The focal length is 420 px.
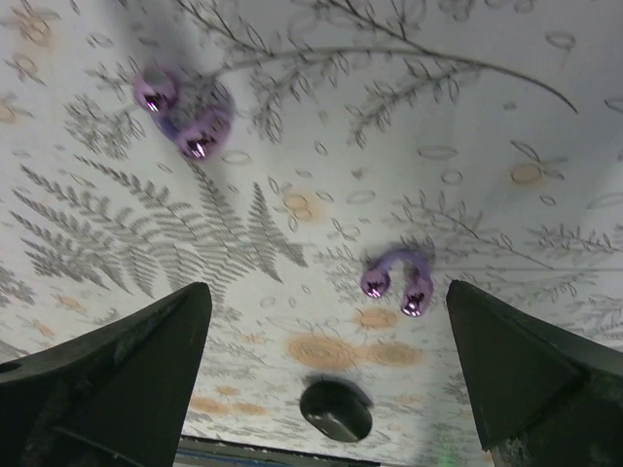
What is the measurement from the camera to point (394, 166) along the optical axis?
0.447ft

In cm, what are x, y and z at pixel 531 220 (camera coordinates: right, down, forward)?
(7.6, -0.5, 14.2)

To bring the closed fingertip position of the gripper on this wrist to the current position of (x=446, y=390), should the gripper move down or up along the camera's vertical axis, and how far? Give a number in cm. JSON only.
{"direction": "down", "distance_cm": 7.9}

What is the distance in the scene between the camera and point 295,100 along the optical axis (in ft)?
0.410

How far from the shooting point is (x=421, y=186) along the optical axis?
140mm

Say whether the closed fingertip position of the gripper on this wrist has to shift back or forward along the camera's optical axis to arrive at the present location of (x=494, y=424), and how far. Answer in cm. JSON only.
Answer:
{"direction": "back", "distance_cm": 4.3}

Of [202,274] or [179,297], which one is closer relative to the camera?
[179,297]

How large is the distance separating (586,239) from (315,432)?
30.2 cm

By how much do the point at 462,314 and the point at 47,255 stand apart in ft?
0.665

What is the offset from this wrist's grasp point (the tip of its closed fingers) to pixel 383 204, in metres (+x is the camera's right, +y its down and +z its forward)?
(0.019, -0.030, 0.001)

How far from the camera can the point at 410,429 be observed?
324 millimetres

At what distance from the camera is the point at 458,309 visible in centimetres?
13.8

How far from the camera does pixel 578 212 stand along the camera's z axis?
13.5 centimetres

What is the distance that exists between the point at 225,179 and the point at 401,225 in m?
0.067

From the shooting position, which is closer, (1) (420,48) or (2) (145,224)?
(1) (420,48)

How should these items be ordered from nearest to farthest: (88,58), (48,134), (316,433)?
(88,58), (48,134), (316,433)

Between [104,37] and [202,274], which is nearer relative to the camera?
[104,37]

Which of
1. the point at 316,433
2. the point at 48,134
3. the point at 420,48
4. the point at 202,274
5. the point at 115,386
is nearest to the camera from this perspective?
the point at 115,386

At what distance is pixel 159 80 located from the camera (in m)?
0.120

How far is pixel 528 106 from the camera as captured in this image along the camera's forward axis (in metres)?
0.112

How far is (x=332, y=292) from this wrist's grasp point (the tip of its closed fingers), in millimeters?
49

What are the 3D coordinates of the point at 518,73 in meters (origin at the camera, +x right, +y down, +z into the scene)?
(0.053, -0.041, 0.106)

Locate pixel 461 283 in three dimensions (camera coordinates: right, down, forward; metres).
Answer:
(0.049, 0.016, 0.135)

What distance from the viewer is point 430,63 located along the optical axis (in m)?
0.109

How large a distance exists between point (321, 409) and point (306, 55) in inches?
8.72

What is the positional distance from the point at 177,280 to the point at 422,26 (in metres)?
0.165

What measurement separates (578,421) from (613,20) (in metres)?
0.088
